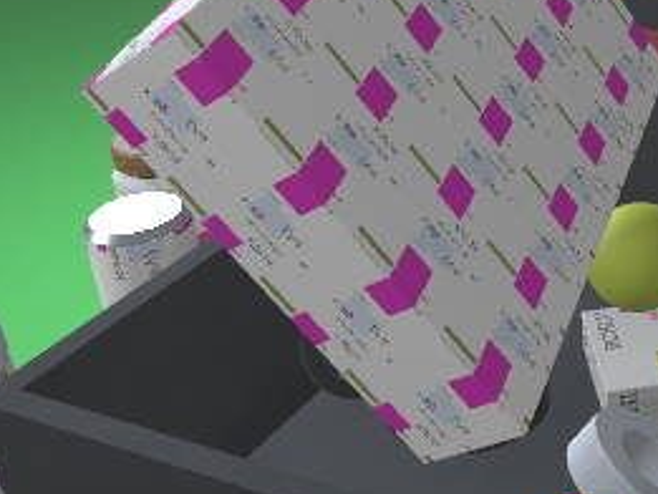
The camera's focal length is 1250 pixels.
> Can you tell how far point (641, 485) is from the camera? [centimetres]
Along the camera's viewing axis, point (641, 485) is 46.8 centimeters out.
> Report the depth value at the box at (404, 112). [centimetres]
The z-distance from the camera to the box at (404, 112) is 49.3 centimeters.
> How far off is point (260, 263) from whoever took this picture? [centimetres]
The range from the camera to point (260, 263) is 48.1 centimeters.
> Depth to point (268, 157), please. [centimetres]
From where the picture was taken, point (268, 157) is about 44.3 centimeters away.
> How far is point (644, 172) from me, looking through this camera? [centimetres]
Relative to the camera, point (644, 172) sits at a depth of 74.7 centimeters.
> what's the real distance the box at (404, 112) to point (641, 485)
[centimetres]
The actual distance between the box at (404, 112) and point (641, 485) is close to 17.2 centimeters.
